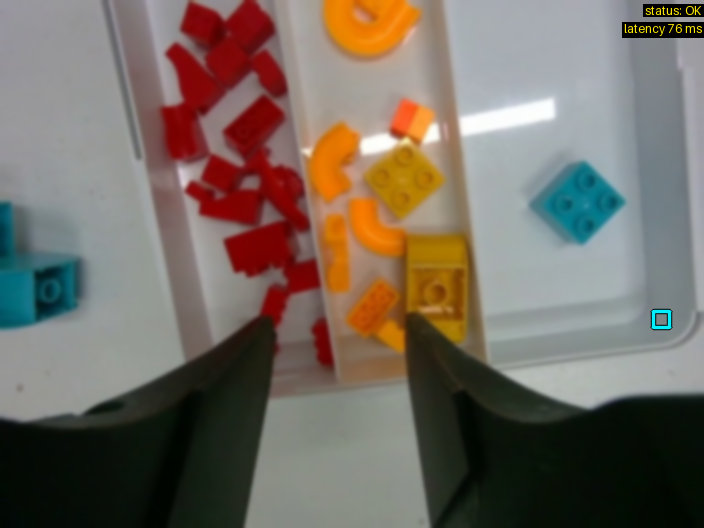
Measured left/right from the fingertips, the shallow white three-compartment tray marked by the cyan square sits 6.8 inches to the right.
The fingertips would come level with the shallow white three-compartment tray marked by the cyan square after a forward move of 1.8 inches.
